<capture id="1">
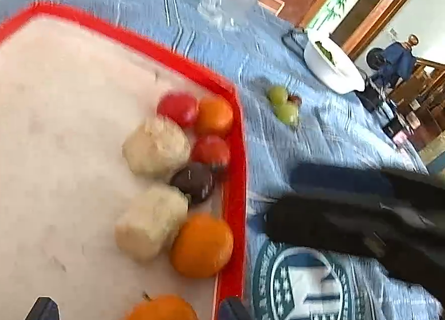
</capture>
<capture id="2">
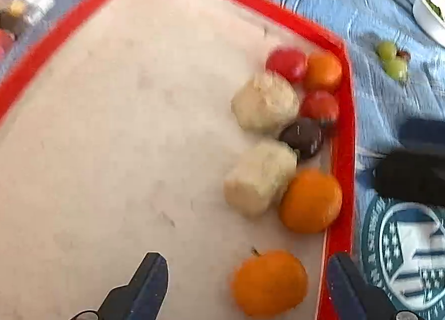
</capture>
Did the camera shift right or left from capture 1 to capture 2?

left

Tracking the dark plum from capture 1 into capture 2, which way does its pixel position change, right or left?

right

